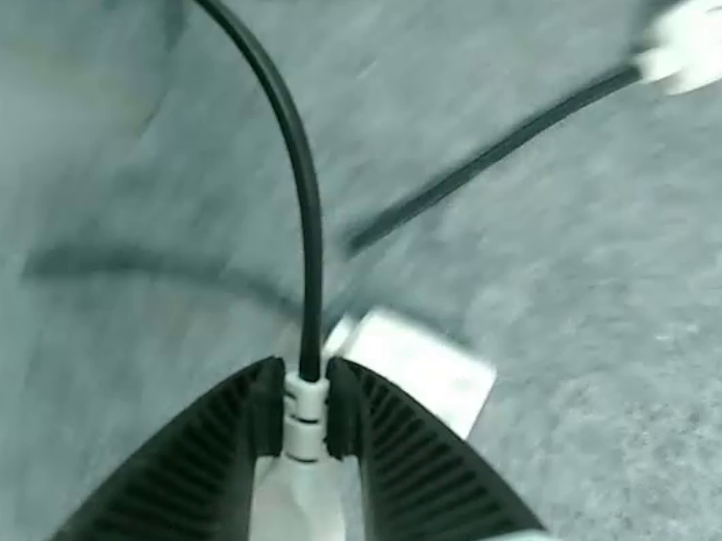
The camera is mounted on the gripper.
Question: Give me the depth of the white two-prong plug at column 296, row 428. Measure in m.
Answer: roughly 0.118 metres

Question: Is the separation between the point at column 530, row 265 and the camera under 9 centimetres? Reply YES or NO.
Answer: NO

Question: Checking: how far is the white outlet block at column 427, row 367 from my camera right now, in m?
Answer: roughly 0.205 metres

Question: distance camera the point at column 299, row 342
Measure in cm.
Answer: roughly 22.6 centimetres

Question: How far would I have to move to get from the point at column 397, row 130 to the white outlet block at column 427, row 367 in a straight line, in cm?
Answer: roughly 8.8 centimetres

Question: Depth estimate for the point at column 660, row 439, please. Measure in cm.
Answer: roughly 22.0 centimetres

